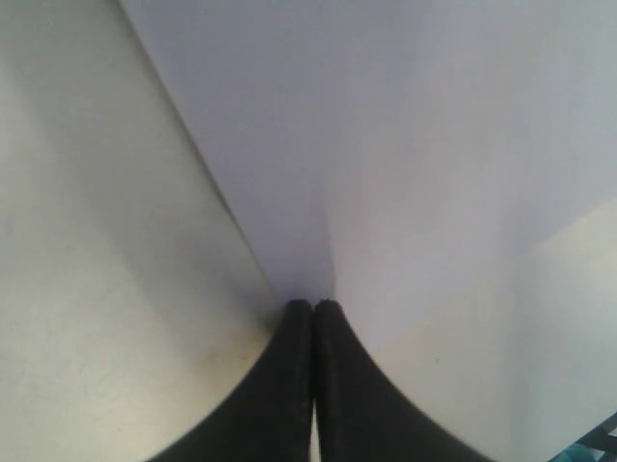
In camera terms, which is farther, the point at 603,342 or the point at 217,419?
the point at 603,342

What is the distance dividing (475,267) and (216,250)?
0.082 meters

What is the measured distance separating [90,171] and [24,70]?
1.9 cm

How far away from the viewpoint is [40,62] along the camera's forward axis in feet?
0.252

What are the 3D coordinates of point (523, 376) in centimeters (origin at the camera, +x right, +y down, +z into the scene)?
(8.2, 6.4, 18.2)

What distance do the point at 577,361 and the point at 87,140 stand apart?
20.1 centimetres

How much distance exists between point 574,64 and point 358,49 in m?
0.067

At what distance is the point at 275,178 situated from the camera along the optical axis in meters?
0.104

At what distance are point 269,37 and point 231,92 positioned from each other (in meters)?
0.013

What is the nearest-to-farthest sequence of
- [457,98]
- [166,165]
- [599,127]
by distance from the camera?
[166,165], [457,98], [599,127]

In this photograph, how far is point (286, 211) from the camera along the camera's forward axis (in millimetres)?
108

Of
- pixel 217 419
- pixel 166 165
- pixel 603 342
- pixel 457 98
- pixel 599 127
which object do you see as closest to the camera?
pixel 217 419

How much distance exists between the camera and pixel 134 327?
10.3 cm

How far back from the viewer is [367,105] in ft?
0.347

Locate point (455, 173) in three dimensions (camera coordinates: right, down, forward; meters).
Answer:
(0.039, -0.009, 0.126)

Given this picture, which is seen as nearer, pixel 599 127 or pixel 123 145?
pixel 123 145

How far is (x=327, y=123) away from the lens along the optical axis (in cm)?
10.3

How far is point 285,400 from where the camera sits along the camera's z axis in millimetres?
74

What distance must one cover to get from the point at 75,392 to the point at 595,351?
0.195 m

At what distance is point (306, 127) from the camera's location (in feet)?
0.333

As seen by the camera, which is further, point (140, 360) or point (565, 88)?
point (565, 88)

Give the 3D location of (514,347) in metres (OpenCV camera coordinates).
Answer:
(0.074, 0.050, 0.172)

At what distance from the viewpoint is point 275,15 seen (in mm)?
89
